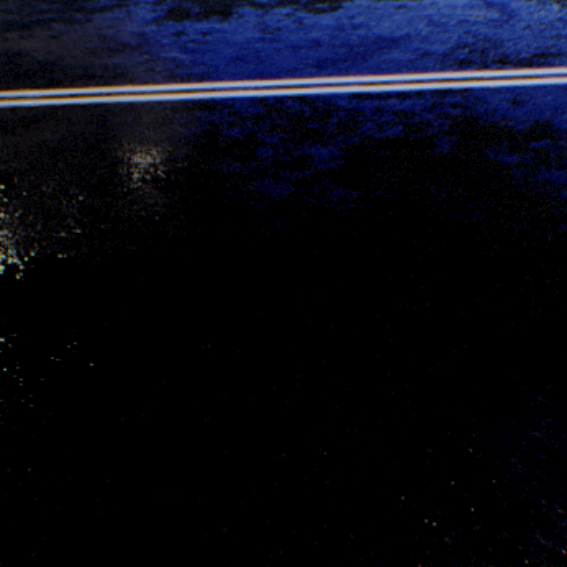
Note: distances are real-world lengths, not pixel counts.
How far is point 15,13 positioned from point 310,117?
5754 mm

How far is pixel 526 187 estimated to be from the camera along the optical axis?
547cm

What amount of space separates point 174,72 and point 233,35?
4.50ft

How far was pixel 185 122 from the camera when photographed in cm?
632

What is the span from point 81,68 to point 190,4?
258 cm

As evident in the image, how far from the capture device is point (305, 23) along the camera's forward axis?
27.6 ft

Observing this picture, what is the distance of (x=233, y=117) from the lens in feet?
21.0

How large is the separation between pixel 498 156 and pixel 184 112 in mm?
3491

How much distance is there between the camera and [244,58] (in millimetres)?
7576

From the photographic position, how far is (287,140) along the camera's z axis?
238 inches

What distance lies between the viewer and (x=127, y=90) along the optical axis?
271 inches

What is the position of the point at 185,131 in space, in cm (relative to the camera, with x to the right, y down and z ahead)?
(-115, -166, 616)

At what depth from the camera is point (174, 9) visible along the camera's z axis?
8.89m

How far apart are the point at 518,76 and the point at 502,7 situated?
2258 millimetres

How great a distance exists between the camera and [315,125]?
6289mm

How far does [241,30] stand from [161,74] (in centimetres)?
170

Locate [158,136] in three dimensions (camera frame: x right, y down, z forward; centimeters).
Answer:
(-145, -160, 608)

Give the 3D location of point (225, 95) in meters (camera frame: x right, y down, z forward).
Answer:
(-0.77, -2.23, 6.79)
